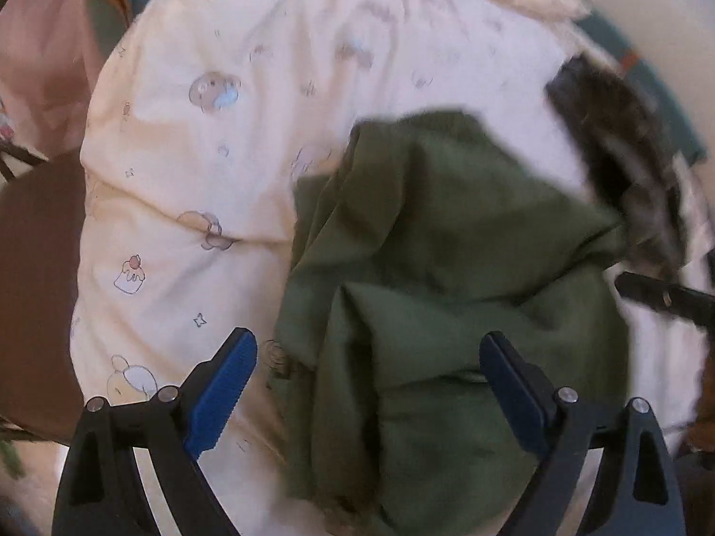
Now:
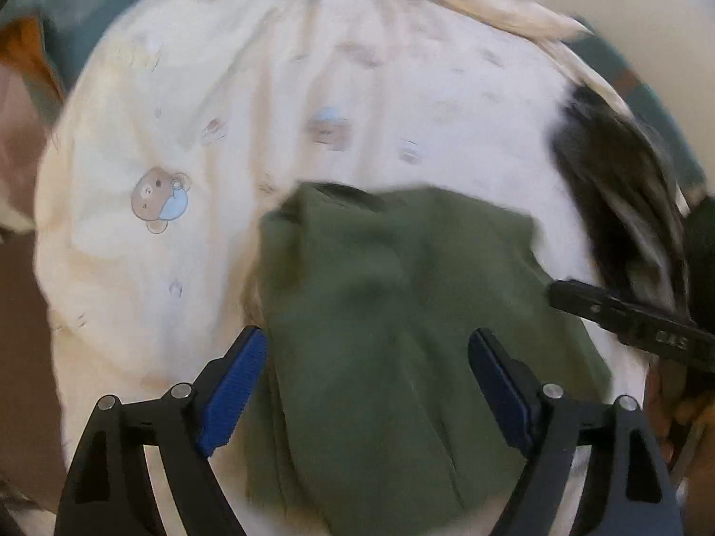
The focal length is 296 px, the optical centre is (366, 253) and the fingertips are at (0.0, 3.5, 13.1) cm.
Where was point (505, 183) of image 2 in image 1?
[508, 114]
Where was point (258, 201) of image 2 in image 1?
[298, 101]
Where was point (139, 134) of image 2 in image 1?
[199, 47]
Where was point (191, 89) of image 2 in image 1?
[241, 22]
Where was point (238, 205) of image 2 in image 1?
[281, 103]
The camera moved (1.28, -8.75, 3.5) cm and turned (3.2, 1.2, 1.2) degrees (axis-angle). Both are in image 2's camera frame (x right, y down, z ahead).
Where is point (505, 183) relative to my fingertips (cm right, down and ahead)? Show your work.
Match in image 1: (508, 114)
Lens distortion: too large to triangulate
Estimated depth: about 30.9 cm
Right of the camera: about 16.2 cm
Down from the camera: about -8.1 cm
From the fingertips = (right, down, depth) - fingertips = (16.2, -8.1, 30.9) - (0.0, 3.5, 13.1) = (16.2, -11.6, 17.8) cm
Is that point where the fingertips would close? no
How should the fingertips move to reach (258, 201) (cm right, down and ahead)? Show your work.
Match in image 1: (298, 101)
Lens distortion: too large to triangulate
Estimated depth: about 20.8 cm
Right of the camera: about -8.0 cm
Down from the camera: about -3.8 cm
From the fingertips = (right, down, depth) - fingertips = (-8.0, -3.8, 20.8) - (0.0, 3.5, 13.1) = (-8.0, -7.3, 7.7) cm
Is that point where the fingertips would close? no
